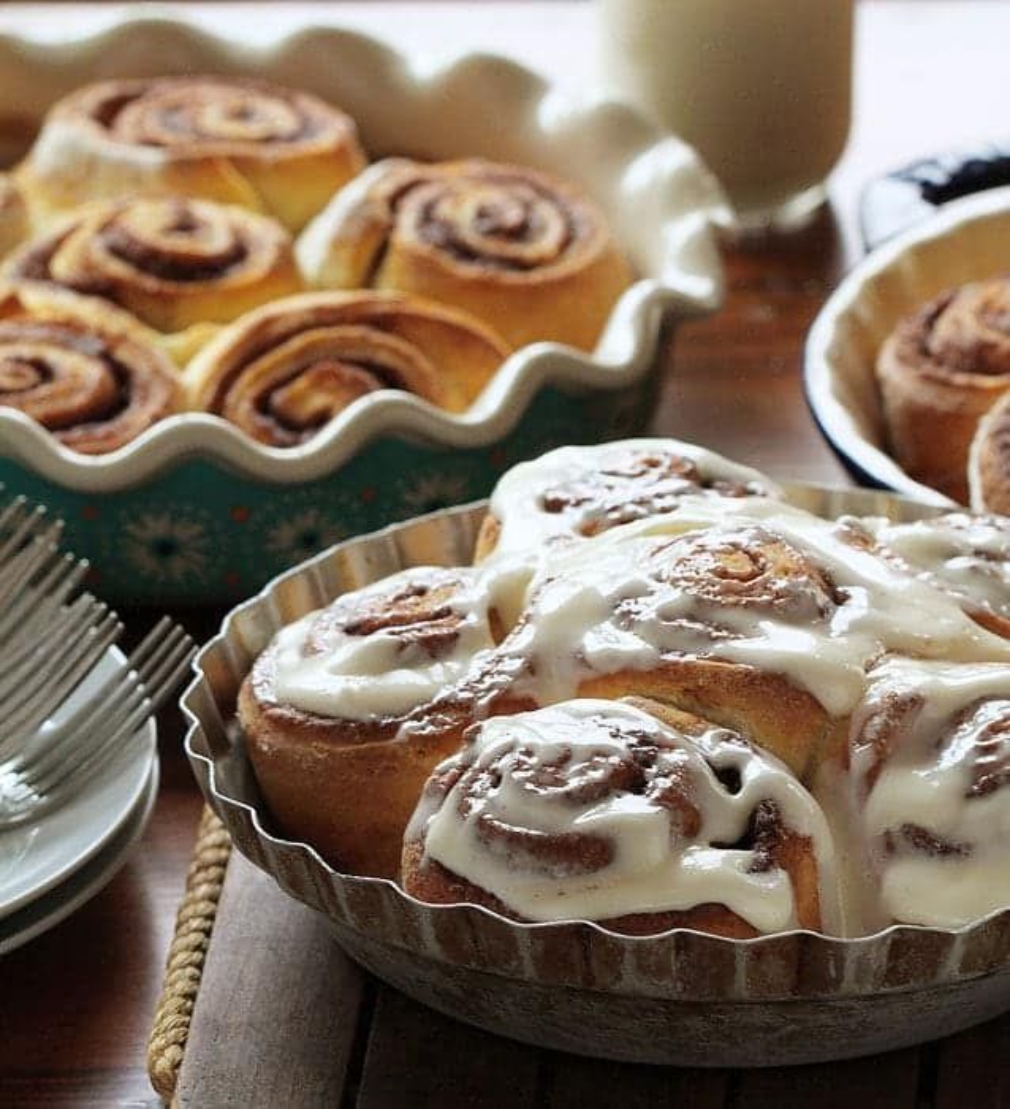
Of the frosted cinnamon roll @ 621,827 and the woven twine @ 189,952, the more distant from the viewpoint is the woven twine.
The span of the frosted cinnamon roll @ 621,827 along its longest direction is 0.092 m.
